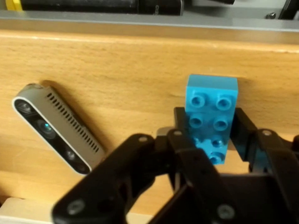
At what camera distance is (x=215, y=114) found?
151mm

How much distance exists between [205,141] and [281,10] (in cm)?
20.5

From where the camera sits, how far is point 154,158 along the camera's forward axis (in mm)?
117

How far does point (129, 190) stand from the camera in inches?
4.08

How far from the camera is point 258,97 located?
16.1 centimetres

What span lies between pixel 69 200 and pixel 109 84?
0.379ft

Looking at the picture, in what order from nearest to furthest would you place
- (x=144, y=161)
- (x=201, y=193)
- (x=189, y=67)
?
1. (x=201, y=193)
2. (x=144, y=161)
3. (x=189, y=67)

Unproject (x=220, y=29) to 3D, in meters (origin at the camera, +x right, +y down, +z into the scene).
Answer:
(0.054, -0.063, 0.169)

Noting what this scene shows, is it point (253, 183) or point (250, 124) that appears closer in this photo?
point (253, 183)

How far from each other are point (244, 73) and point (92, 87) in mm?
117

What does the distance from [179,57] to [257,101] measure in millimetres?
66

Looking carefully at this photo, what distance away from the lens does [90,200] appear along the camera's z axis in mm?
81

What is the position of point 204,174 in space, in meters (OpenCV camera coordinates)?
(0.021, 0.024, 0.085)

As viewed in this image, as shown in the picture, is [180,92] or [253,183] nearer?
[253,183]

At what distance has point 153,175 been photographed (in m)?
0.122

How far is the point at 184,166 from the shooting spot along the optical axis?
9.0cm

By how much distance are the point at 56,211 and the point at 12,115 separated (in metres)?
0.188

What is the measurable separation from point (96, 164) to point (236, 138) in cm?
13.1

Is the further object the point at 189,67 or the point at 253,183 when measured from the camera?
the point at 189,67

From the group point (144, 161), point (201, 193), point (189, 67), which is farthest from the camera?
point (189, 67)

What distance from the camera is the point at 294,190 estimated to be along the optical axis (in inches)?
2.84

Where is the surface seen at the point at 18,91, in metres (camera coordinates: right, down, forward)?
(-0.114, -0.018, 0.212)

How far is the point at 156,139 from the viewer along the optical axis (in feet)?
0.426
